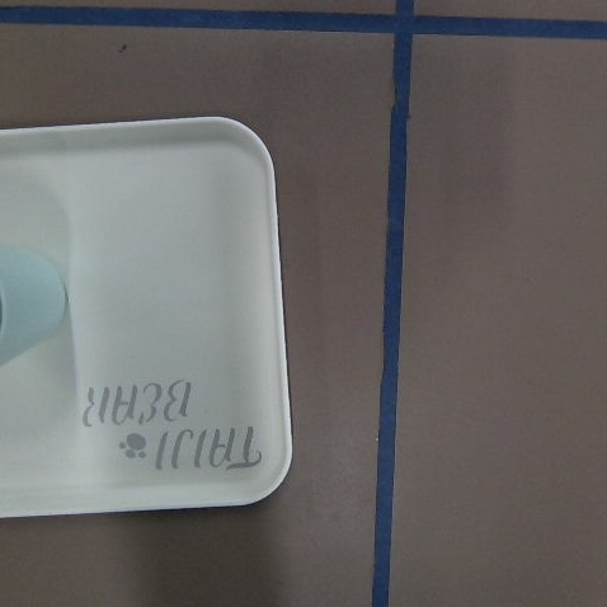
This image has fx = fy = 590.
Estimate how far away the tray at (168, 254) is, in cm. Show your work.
Actual size ≈ 22.5 cm
Edge pixels: (89, 125), (110, 511)
Size in pixels = √((110 - 89)² + (511 - 125)²) = 387 px
Depth = focal length × actual size / size in pixels = 590 × 22.5 / 387 = 34.3 cm
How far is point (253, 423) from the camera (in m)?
0.348
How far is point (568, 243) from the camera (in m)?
0.342
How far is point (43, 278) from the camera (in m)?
0.315
